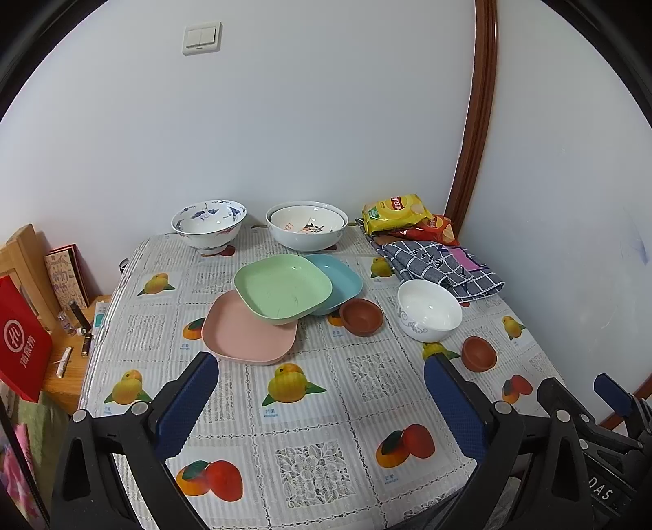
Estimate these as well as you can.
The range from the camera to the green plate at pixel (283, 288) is 42.0 centimeters.
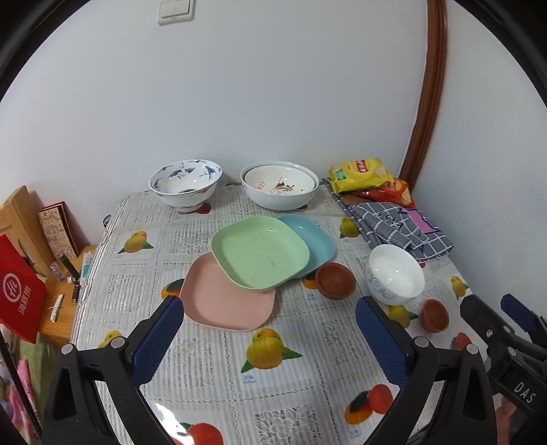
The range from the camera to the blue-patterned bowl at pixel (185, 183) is 52.3 centimeters.
